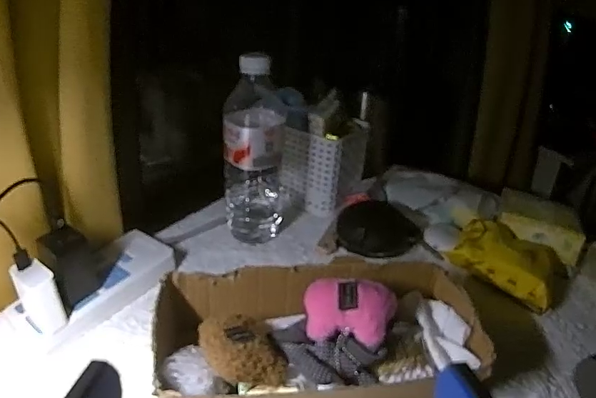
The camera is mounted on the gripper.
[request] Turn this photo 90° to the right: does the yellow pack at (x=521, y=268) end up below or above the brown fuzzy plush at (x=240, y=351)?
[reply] Below
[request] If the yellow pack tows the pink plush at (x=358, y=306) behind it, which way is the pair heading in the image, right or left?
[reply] Right
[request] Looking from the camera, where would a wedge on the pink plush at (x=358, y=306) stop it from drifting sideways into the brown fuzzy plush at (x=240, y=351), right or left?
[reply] Left
